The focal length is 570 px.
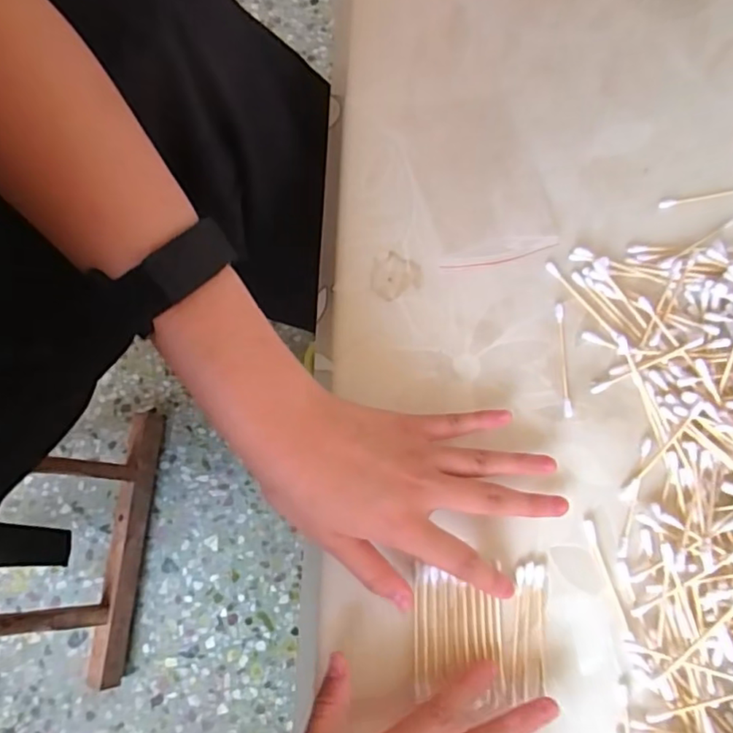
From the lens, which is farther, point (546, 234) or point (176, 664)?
point (176, 664)

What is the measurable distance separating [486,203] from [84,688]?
680 millimetres

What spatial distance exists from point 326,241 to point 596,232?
172 millimetres

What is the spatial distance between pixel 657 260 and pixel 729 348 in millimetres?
68

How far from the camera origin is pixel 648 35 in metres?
0.401

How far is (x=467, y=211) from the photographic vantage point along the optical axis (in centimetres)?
36.1

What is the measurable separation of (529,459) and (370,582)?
0.107 metres

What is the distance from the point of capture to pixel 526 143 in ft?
1.239

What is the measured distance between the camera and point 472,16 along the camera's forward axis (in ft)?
1.332

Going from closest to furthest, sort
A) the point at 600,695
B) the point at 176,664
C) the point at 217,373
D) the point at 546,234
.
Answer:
1. the point at 217,373
2. the point at 600,695
3. the point at 546,234
4. the point at 176,664

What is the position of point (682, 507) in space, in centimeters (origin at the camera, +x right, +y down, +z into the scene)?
(17.6, 7.8, 31.8)

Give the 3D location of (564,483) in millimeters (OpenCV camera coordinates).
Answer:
(113, 66, 326)

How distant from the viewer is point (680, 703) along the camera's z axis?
294 mm

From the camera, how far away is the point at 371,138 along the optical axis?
375 millimetres

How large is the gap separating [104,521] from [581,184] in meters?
0.644

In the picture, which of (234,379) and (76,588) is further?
(76,588)

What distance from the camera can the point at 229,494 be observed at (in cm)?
71.7

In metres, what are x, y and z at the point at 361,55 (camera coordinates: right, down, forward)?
(-0.003, -0.213, 0.390)

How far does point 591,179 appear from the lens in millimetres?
371

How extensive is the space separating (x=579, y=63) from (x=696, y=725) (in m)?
0.406

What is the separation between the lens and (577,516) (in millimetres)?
321

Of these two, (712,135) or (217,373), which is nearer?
(217,373)

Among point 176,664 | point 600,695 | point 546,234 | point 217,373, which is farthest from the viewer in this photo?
point 176,664
